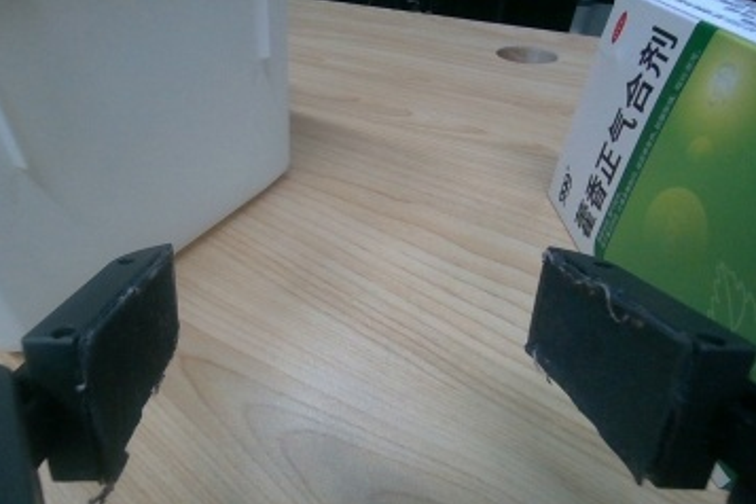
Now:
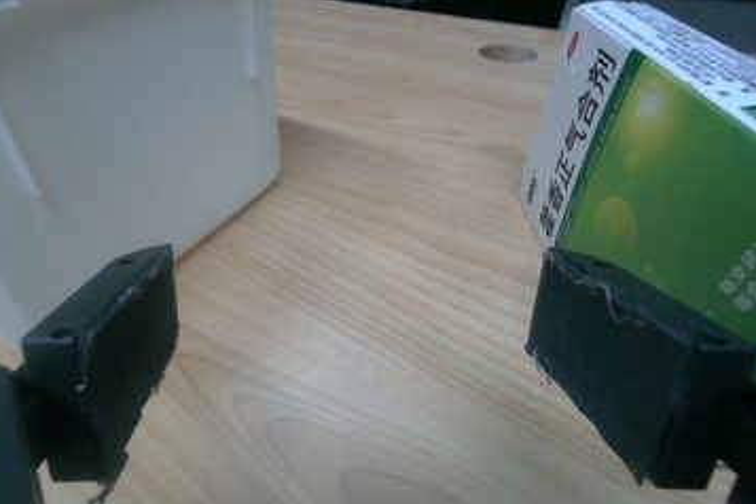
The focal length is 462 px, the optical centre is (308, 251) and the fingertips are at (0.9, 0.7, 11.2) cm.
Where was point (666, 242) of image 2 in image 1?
[748, 235]
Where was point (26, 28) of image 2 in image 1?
out of view
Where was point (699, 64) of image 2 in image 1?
out of view
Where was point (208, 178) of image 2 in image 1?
[215, 166]
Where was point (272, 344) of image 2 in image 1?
[285, 346]
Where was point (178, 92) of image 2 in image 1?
[185, 67]
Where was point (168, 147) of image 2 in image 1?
[172, 128]
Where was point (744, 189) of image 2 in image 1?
out of view
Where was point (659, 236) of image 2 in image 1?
[738, 228]
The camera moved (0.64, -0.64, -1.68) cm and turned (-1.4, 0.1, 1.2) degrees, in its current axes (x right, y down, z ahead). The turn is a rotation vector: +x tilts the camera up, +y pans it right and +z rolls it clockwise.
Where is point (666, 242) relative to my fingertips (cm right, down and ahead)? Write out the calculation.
Same point in image 1: (748, 235)
Lens distortion: small
Corrected for the turn = (748, 235) rotated by (1.4, -0.1, -1.2) degrees = (747, 215)
Shift in x = 747 − 666 = 81 px
Pixels from centre = 747 − 308 = 439 px
Depth = (focal length × move right − pixels from centre × move ahead) ÷ shift = (462 × 0.64 − 439 × (-1.68)) ÷ 81 = (295.68 − (-737.52)) ÷ 81 = 1033.2 ÷ 81 = 12.8 cm
Right of the camera = (x − centre x) × depth ÷ focal length = (666 − 308) × 12.8 ÷ 462 = 9.9 cm
Down from the camera = (y − centre y) × depth ÷ focal length = (242 − 251) × 12.8 ÷ 462 = -0.2 cm
Offset = (right, down, depth) − fingertips = (9.9, -0.2, 12.8) − (0.9, 0.7, 11.2) = (9.0, -0.9, 1.6) cm
Between the fingers? no
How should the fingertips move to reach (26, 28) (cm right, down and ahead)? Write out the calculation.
Same point in image 1: out of view, so can't triangulate
Depth ≈ 12.1 cm
Right of the camera = (x − centre x) × depth ÷ focal length = (26 − 308) × 12.1 ÷ 462 = -7.4 cm
Down from the camera = (y − centre y) × depth ÷ focal length = (28 − 251) × 12.1 ÷ 462 = -5.8 cm
Offset = (right, down, depth) − fingertips = (-7.4, -5.8, 12.1) − (0.9, 0.7, 11.2) = (-8.3, -6.5, 0.9) cm
Between the fingers? no
